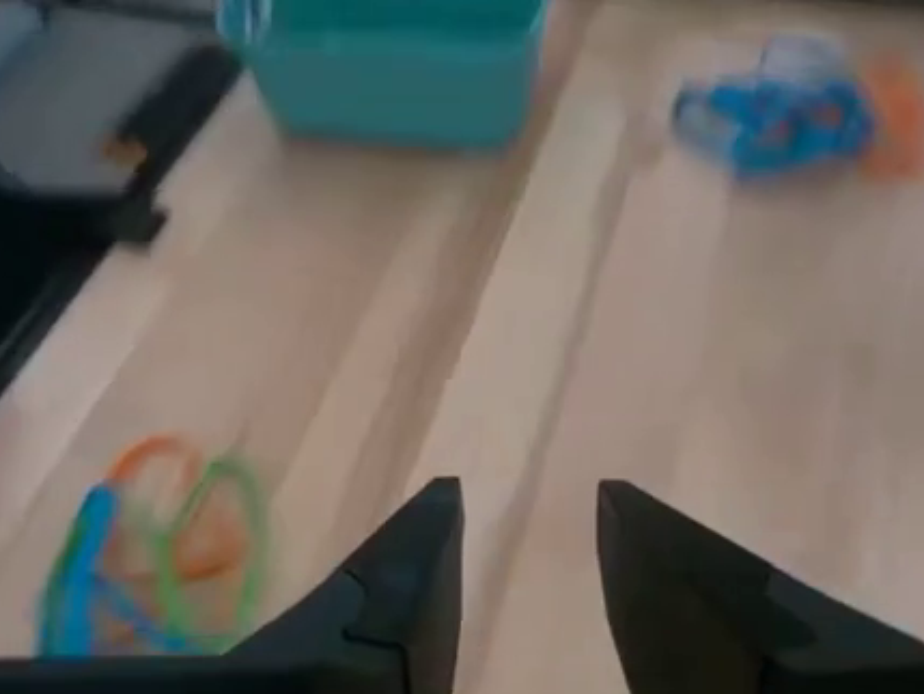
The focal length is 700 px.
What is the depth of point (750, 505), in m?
0.249
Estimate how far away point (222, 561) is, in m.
0.252
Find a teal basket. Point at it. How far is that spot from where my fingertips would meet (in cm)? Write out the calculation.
Where the fingertips would meet: at (531, 510), depth ≈ 10.9 cm
Teal basket: at (382, 72), depth ≈ 31.4 cm
Forward = object depth - fingertip depth = 31.4 - 10.9 = 20.5 cm
Right of the fingertips ≈ -4.7 cm
Down from the fingertips ≈ -16.2 cm
Total distance = √(forward² + right² + down²) = √(20.5² + (-4.7)² + (-16.2)²) = 26.5 cm
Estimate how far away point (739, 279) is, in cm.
30.2
